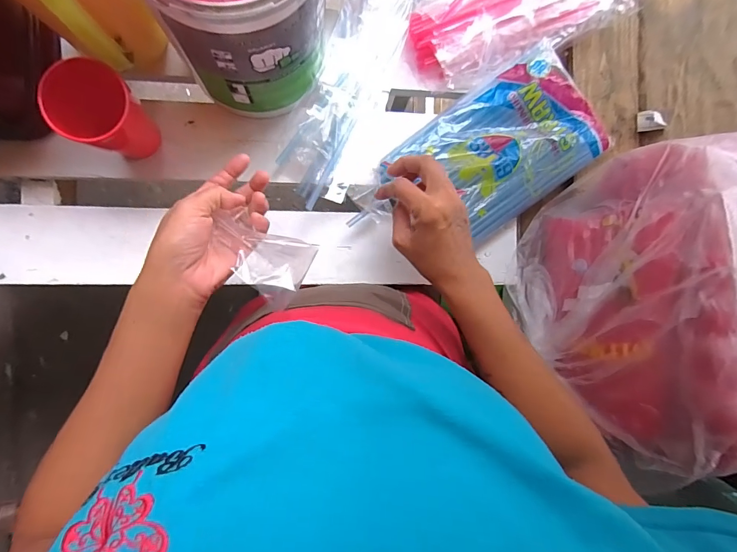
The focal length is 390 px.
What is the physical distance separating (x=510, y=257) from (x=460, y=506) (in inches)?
16.21

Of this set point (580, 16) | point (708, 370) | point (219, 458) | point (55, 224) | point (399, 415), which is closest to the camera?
point (219, 458)

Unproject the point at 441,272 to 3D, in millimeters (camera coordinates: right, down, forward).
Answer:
(70, -3, 373)

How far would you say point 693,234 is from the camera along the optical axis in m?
0.39

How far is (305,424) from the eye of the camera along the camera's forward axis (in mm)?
189

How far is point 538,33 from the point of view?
20.39 inches

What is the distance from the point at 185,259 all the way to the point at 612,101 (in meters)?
0.59

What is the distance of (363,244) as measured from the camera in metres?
0.50

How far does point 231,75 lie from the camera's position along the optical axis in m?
0.38

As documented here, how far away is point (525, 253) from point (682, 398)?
0.750ft

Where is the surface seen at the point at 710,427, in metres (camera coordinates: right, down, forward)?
(0.316, 0.140, 0.360)

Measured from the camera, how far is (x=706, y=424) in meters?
0.36

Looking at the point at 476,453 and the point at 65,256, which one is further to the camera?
the point at 65,256

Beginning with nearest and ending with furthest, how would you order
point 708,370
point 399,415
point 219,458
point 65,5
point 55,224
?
point 219,458 → point 399,415 → point 65,5 → point 708,370 → point 55,224

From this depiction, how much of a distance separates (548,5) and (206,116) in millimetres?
452

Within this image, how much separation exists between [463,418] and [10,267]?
53.6 cm

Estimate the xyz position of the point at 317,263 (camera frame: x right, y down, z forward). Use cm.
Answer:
(-6.5, -1.5, 50.1)

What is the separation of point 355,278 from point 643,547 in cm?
38.1

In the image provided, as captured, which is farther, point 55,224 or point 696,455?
point 55,224

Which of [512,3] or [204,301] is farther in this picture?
[512,3]

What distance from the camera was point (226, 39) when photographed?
326 mm

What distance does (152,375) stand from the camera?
1.003 feet

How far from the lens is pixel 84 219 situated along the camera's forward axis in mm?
464
